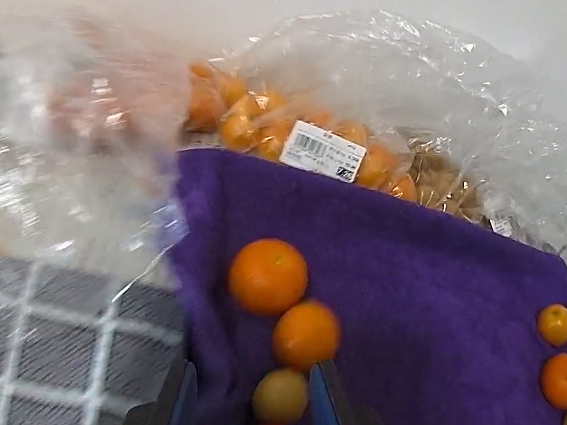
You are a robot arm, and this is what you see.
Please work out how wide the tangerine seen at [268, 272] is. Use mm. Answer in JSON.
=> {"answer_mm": 40}
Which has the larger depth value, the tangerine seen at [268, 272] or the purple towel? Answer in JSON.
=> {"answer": "purple towel"}
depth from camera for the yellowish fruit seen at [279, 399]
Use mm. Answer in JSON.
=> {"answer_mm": 168}
